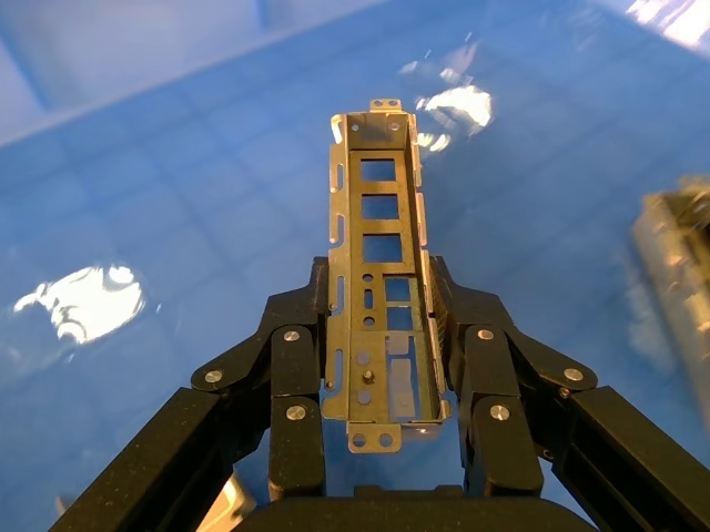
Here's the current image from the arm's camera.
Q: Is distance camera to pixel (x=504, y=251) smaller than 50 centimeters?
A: Yes
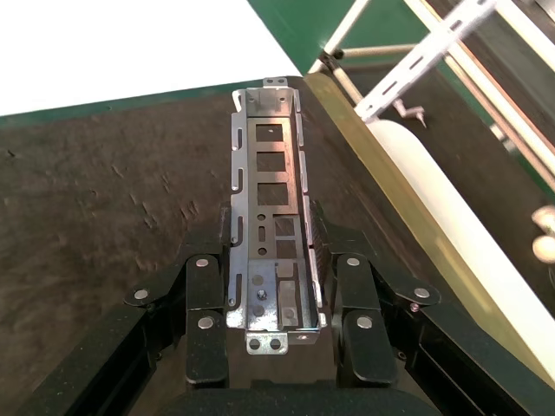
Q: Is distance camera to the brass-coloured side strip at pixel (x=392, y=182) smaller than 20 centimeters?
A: No
